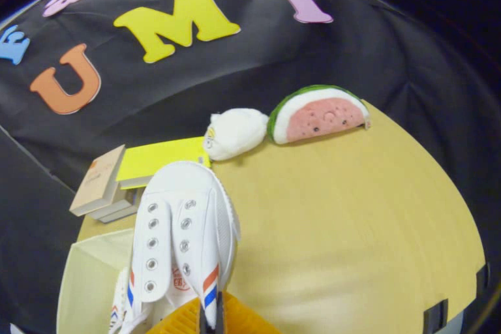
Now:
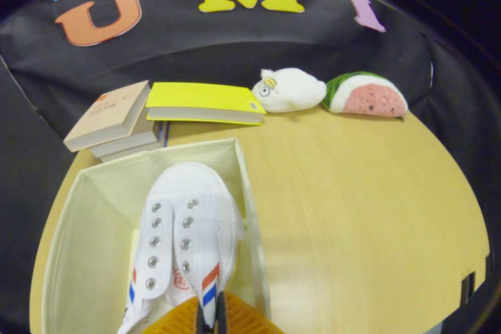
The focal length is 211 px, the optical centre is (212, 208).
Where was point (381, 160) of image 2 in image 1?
[322, 188]
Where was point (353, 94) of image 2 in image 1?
[292, 120]
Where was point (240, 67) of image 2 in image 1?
[201, 110]
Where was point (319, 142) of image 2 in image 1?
[256, 184]
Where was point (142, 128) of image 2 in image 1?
[119, 197]
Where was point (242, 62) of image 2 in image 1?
[202, 104]
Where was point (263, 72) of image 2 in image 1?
[212, 117]
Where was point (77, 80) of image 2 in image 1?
[72, 146]
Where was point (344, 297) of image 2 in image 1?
hidden
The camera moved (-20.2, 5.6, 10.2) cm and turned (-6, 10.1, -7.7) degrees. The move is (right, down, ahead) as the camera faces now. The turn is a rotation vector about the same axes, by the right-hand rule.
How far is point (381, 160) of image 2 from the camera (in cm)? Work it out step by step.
Same point in image 1: (322, 188)
Lens distortion: too large to triangulate
Depth by eye: about 33.9 cm
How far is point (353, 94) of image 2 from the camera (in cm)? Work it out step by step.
Same point in image 1: (292, 120)
Lens distortion: too large to triangulate
Depth by eye: about 36.3 cm
